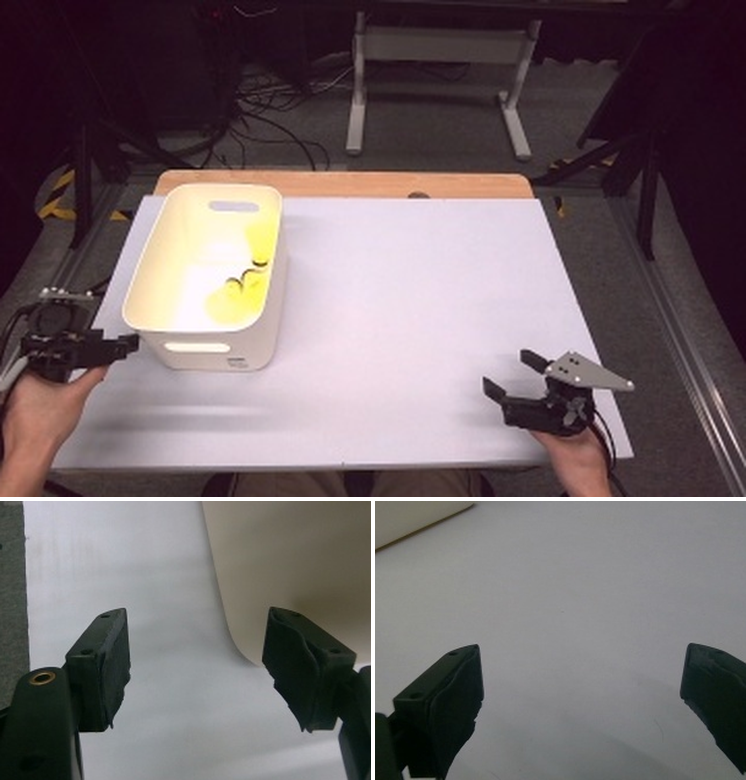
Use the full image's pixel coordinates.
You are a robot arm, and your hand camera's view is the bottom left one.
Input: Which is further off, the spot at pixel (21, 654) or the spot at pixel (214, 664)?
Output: The more distant is the spot at pixel (21, 654).
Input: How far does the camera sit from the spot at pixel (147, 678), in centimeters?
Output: Depth: 17.2 cm.
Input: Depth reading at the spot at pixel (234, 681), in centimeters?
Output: The spot at pixel (234, 681) sits about 17.9 cm away.
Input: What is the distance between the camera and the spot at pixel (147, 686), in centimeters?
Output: 17.1 cm from the camera.
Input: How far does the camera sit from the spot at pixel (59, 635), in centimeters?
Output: Somewhere near 17.1 cm.
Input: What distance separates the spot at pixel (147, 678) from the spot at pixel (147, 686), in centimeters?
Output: Around 0.5 cm, point to point.
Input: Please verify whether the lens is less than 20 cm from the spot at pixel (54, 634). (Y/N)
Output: Y
